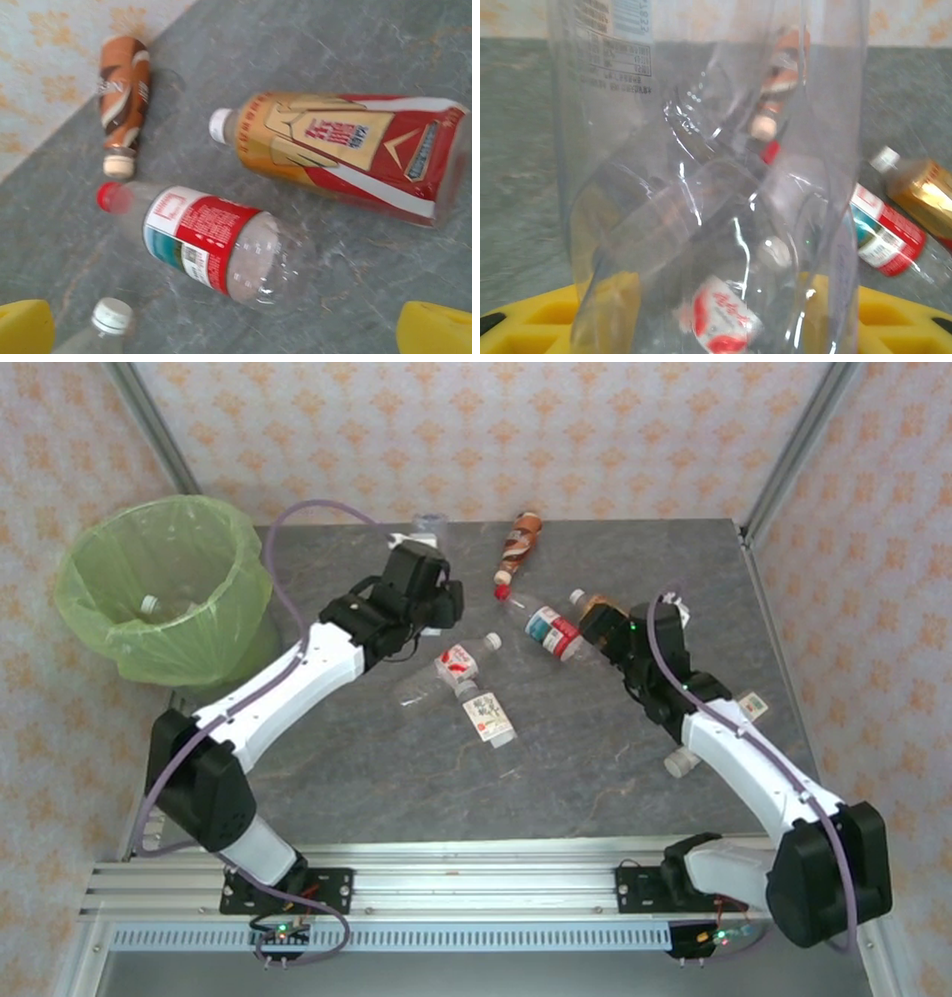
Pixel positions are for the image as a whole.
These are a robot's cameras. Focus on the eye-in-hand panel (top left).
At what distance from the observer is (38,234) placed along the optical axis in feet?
1.53

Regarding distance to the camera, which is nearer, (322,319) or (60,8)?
(322,319)

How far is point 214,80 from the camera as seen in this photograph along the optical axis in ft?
1.25

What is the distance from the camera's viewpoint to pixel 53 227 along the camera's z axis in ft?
1.48

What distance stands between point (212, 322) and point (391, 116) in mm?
205

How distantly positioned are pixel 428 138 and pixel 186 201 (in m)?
0.17

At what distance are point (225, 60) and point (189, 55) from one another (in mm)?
62

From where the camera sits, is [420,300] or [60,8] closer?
[420,300]

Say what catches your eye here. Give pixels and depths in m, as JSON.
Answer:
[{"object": "amber bottle", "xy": [345, 146], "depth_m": 0.207}, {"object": "brown-red bottle", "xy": [123, 101], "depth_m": 0.386}]

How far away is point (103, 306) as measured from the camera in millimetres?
291

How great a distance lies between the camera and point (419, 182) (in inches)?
7.12

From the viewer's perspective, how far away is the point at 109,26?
44.9 centimetres

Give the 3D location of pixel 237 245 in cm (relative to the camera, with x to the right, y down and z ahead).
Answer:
(0.1, 4.5, 22.8)

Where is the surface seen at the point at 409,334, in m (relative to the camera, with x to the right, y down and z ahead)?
(0.045, 0.041, 0.089)

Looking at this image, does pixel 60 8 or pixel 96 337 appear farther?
pixel 60 8

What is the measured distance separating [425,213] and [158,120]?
0.31m

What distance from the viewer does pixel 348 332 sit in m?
0.23

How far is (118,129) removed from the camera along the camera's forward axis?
386 mm
